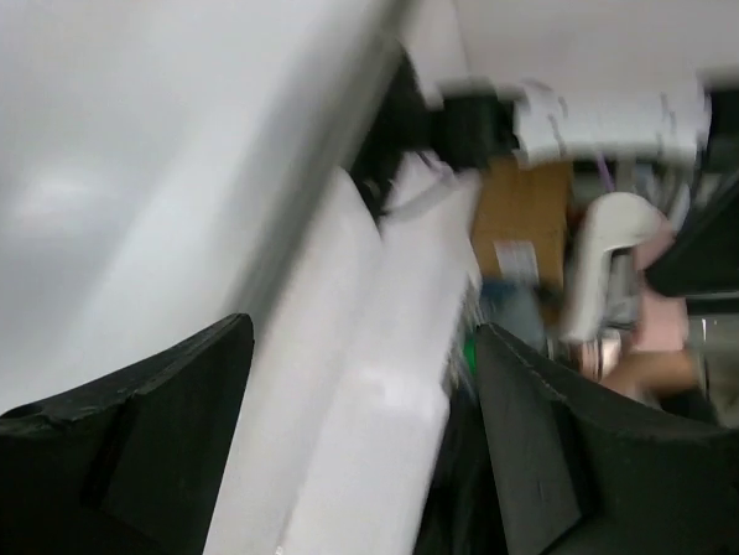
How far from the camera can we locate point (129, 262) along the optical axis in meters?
0.288

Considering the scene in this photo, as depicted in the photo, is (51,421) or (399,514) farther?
(399,514)

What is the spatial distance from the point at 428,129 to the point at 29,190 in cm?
35.5

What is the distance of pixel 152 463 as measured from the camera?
88mm

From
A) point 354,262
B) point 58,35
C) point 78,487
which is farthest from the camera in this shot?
point 354,262

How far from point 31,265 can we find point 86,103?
0.088m

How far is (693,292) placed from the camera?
182 millimetres

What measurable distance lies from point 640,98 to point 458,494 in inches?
29.29

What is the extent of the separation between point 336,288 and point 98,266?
0.859 feet

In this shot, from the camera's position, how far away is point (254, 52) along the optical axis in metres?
0.366

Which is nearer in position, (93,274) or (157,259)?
(93,274)

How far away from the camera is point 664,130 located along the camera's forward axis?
0.446m

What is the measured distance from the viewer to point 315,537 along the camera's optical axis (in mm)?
521

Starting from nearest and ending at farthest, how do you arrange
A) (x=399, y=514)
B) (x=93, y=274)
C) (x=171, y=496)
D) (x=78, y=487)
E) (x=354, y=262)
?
(x=78, y=487) → (x=171, y=496) → (x=93, y=274) → (x=354, y=262) → (x=399, y=514)

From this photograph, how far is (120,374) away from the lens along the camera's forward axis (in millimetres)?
97

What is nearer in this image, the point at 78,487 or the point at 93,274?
the point at 78,487

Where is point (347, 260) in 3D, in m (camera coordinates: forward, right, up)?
(0.521, -0.023, 0.018)

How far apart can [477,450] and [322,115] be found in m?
0.749

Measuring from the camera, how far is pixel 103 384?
92 millimetres

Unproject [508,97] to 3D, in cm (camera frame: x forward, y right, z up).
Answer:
(44.9, 13.0, 16.8)

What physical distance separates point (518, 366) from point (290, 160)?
357 millimetres

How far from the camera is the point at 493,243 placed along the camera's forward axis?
0.869 metres

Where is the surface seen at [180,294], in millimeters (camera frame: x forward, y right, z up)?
(325, -126, -11)
